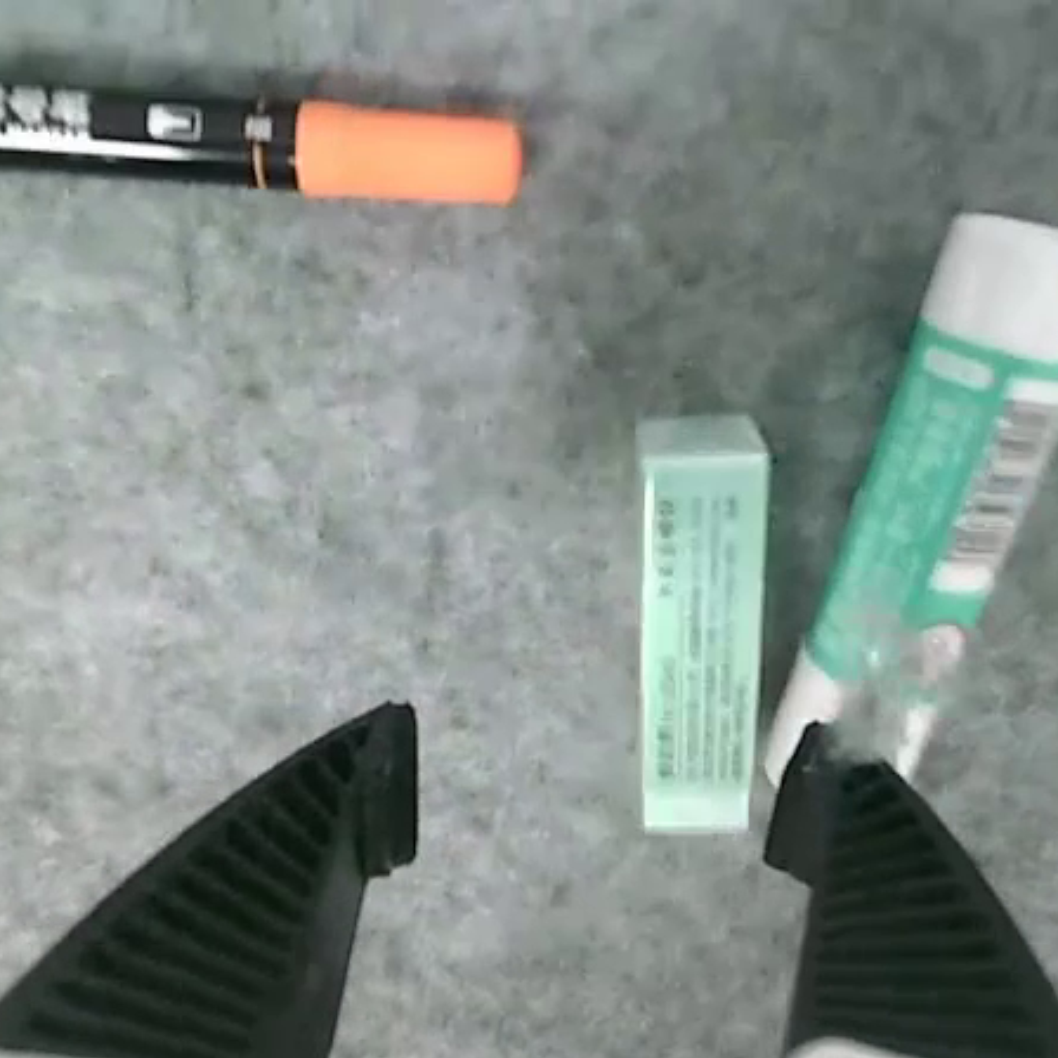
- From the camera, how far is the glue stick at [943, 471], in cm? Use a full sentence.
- The distance from the camera to the glue stick at [943, 471] is 13.5 centimetres.
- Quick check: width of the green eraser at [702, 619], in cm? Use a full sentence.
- The width of the green eraser at [702, 619] is 1.7 centimetres.
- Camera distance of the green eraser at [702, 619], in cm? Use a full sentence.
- Seen from the camera, the green eraser at [702, 619] lies at a depth of 14.7 centimetres.
